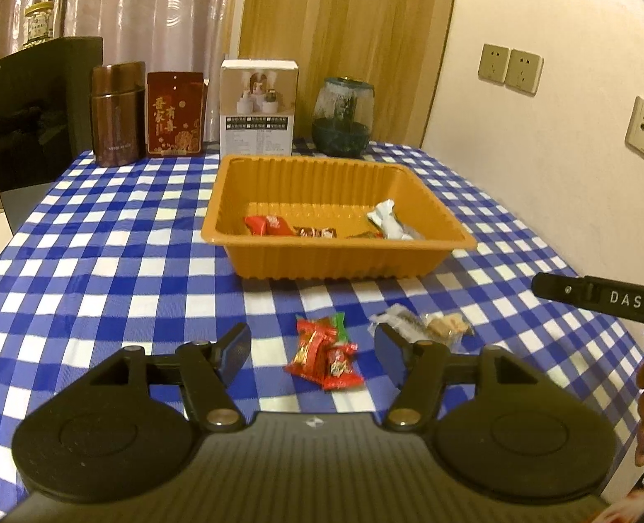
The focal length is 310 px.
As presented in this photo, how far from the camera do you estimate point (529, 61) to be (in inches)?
15.97

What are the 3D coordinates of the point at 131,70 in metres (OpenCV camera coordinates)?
(-0.333, -0.333, 0.388)

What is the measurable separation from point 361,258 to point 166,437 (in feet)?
0.844

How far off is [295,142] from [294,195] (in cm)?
27.8

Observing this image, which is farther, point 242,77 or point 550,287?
point 242,77

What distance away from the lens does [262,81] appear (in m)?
0.446

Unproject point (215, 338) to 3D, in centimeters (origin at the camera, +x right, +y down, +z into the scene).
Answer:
(-8.7, 6.4, 23.9)

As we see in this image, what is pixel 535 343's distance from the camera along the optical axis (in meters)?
0.275

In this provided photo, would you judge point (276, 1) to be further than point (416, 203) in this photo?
Yes

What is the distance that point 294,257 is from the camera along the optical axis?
0.279m

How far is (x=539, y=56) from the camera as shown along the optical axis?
38.1 cm

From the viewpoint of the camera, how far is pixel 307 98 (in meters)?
0.617

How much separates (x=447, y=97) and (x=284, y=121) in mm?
449

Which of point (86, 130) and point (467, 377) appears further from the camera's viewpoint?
point (86, 130)

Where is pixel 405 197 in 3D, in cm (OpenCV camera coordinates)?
(11.9, -9.0, 42.0)

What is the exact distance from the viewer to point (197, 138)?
0.506m

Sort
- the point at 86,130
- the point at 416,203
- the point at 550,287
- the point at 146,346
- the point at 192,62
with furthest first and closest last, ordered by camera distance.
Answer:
the point at 192,62
the point at 86,130
the point at 416,203
the point at 146,346
the point at 550,287

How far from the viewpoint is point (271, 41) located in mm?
511

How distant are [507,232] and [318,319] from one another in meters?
0.403

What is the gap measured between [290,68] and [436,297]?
1.384 feet

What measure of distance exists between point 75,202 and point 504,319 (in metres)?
0.602

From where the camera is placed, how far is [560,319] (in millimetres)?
310

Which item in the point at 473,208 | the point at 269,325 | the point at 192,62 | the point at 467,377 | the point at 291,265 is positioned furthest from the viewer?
the point at 192,62
